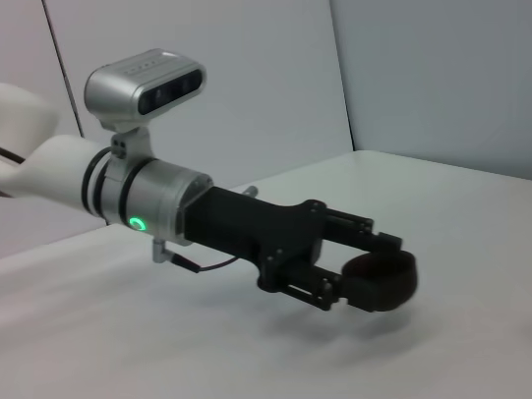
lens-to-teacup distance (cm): 38.0
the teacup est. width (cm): 5.3
